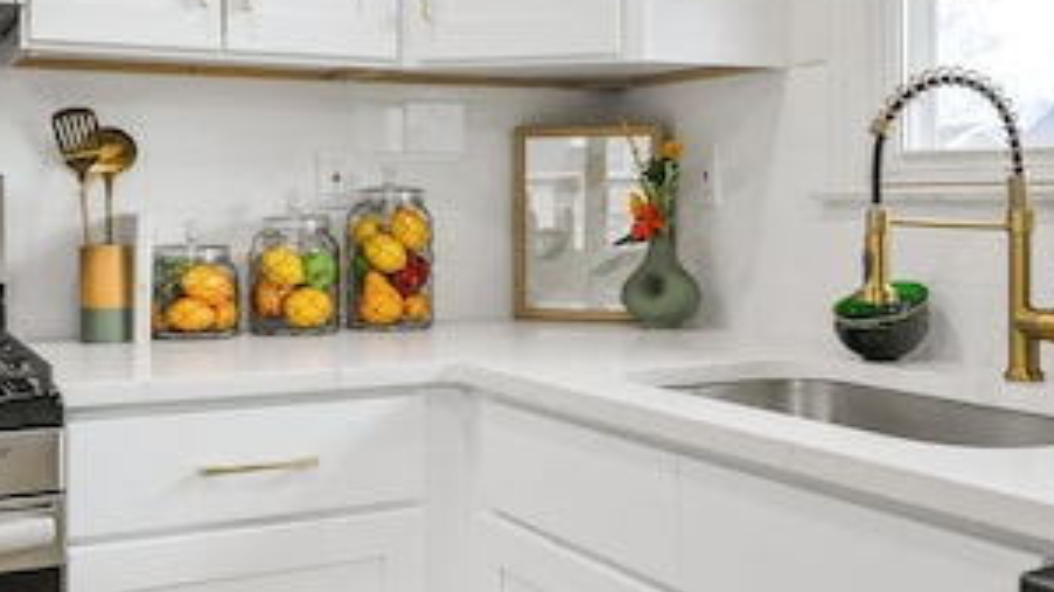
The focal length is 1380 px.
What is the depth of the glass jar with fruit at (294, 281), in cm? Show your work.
Endpoints: (294, 214), (294, 334)
Physical size ≈ 21.9 cm
Size in the image = 334 − 214 = 120 px
Depth = focal length × physical size / size in the image = 1380 × 21.9 / 120 = 251.8 cm
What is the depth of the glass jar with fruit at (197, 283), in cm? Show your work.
Endpoints: (196, 240), (196, 338)
Physical size ≈ 17.3 cm
Size in the image = 338 − 240 = 98 px
Depth = focal length × physical size / size in the image = 1380 × 17.3 / 98 = 243.6 cm
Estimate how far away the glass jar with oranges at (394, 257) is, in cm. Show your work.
Endpoints: (389, 185), (389, 329)
Physical size ≈ 27.6 cm
Size in the image = 329 − 185 = 144 px
Depth = focal length × physical size / size in the image = 1380 × 27.6 / 144 = 264.5 cm
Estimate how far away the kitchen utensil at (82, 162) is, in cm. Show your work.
Endpoints: (54, 111), (94, 240)
Physical size ≈ 23.8 cm
Size in the image = √((94 − 54)² + (240 − 111)²) = 135 px
Depth = focal length × physical size / size in the image = 1380 × 23.8 / 135 = 243.3 cm
